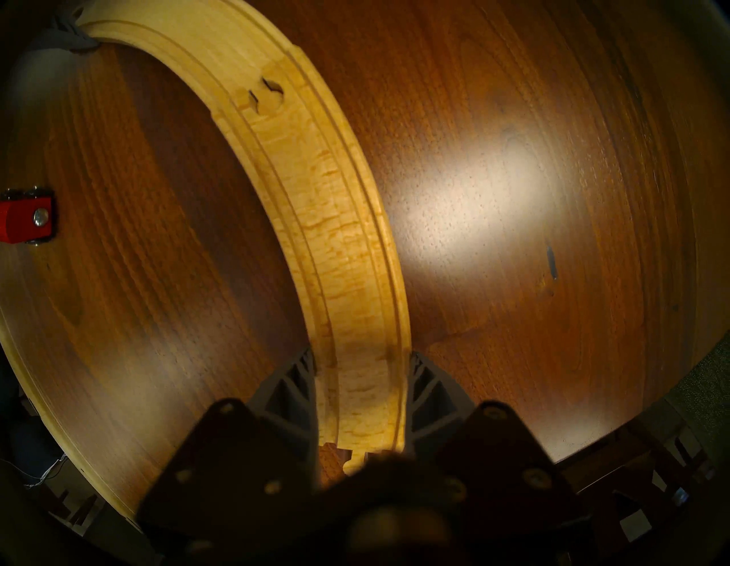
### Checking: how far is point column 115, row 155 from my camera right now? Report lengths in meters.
Roughly 0.112 m from the viewpoint.

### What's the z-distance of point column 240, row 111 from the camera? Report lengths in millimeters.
Point column 240, row 111 sits about 92 mm away.

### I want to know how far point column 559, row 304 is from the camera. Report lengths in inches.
Depth: 4.9 in.

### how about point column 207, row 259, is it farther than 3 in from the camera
Yes

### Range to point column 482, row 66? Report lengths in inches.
Roughly 3.9 in.

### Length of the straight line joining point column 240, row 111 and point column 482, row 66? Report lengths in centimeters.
About 9.7 cm apart.

